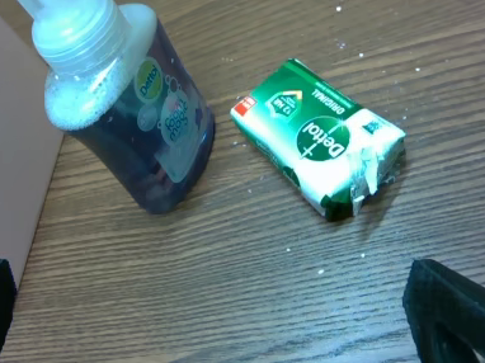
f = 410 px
Which half of the picture (right or left) would you mask so that the green soap packet at x=316, y=135 stays visible?
1) right
2) left
Answer: 2)
For a person facing the camera, which one is on their left, the green soap packet at x=316, y=135 or the pump bottle at x=144, y=123?
1) the pump bottle
2) the green soap packet
Answer: 2)
